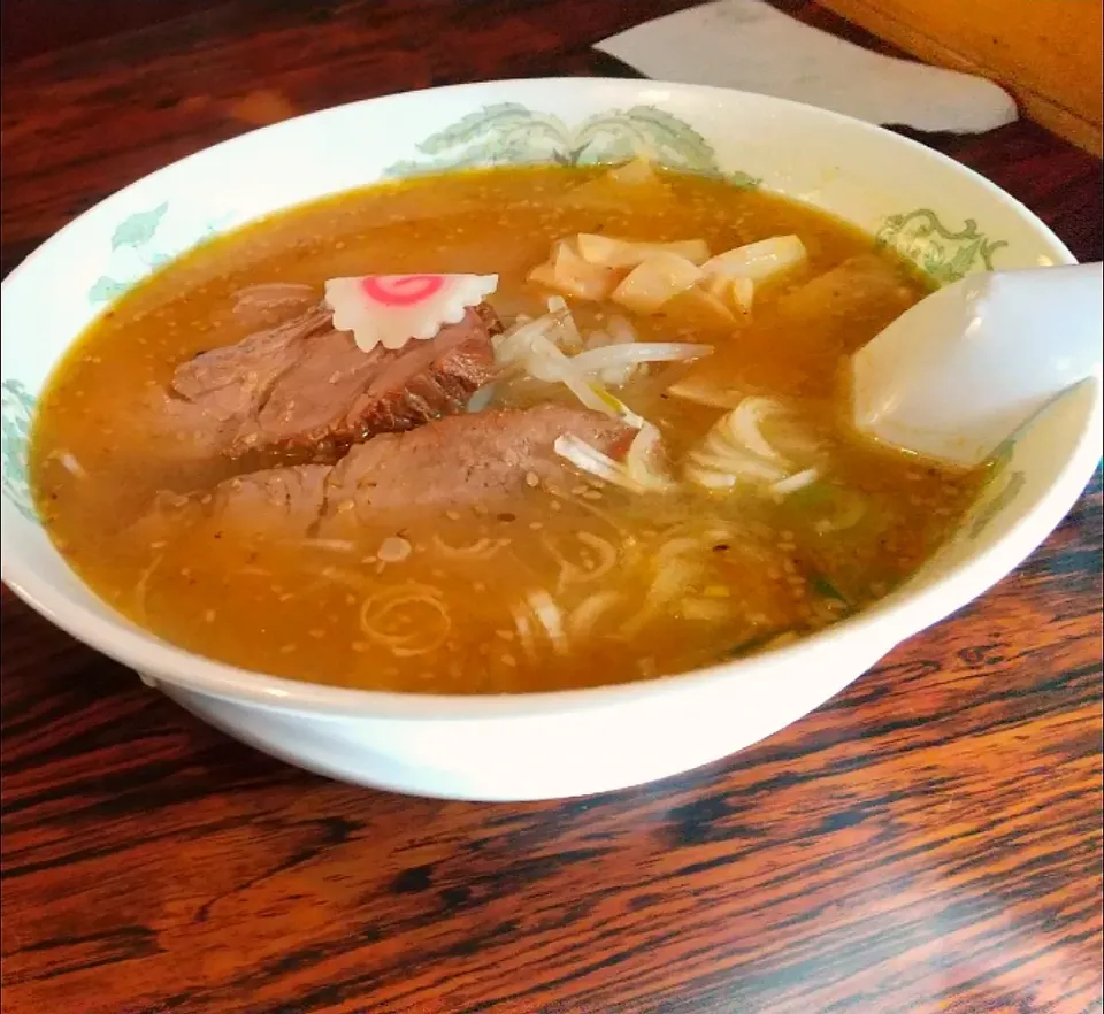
Operator: What's your best estimate of how long the brown broth at 528,540 is in m?
Robot: 0.180 m
Operator: At what distance from the camera does the brown broth at 528,540 appear in m?
Robot: 0.306 m
